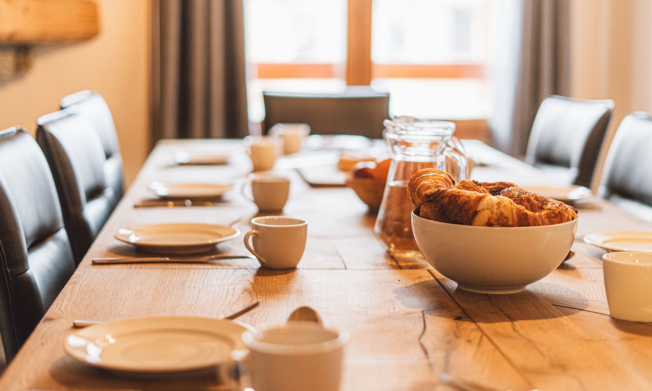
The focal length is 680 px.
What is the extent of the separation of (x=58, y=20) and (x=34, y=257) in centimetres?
186

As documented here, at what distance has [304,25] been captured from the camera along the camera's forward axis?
3.62m

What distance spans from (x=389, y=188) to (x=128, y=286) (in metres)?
0.43

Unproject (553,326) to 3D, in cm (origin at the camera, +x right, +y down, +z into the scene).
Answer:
(25, 14, 74)

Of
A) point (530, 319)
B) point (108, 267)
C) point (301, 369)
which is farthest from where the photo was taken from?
point (108, 267)

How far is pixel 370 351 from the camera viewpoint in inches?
25.9

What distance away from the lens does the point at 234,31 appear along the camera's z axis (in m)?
3.23

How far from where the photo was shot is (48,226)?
1.24m

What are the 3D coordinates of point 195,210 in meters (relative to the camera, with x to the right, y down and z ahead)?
(-0.27, 0.03, 1.40)

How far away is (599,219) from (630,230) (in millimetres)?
99

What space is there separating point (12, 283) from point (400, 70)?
9.71ft

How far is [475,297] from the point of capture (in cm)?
84

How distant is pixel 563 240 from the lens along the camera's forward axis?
0.80 metres

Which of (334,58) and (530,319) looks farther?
(334,58)

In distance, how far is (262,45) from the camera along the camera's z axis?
3.61 metres

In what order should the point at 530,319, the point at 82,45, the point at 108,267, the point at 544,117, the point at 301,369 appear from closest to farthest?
the point at 301,369 < the point at 530,319 < the point at 108,267 < the point at 544,117 < the point at 82,45

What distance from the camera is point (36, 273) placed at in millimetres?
1099

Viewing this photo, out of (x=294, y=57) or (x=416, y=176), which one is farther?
(x=294, y=57)

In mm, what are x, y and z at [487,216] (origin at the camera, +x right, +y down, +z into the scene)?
(185, 24, 782)

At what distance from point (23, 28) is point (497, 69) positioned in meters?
2.28

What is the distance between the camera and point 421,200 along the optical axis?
833 mm

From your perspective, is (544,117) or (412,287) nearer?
(412,287)

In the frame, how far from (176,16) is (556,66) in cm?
191
